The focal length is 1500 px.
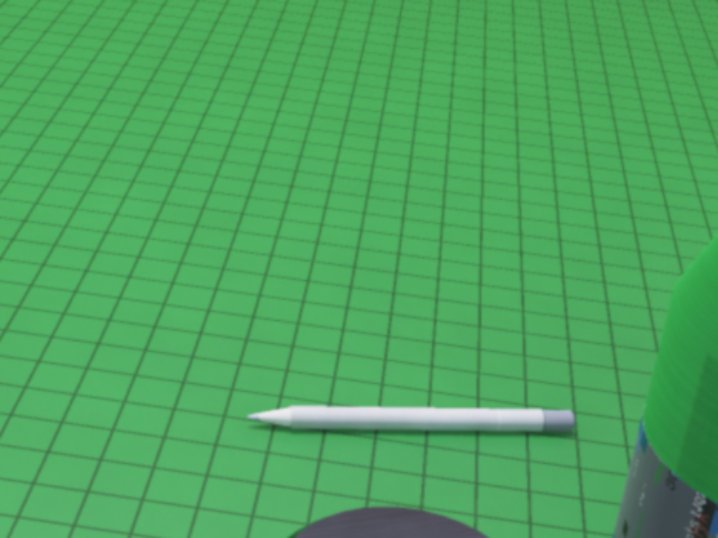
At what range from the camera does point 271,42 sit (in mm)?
1058

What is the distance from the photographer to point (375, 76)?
102.1 cm

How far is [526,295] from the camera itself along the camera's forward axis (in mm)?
767

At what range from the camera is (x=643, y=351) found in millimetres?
730

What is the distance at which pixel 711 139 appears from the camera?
98.7cm

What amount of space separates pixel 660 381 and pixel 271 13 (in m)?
0.779

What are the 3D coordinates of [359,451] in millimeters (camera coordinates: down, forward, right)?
(76, 628, 0)

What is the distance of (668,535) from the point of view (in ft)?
1.245

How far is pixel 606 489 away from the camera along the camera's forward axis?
62.5 cm

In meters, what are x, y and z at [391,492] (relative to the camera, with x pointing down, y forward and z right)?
(0.090, 0.605, 0.013)

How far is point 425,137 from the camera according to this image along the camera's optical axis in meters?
0.935
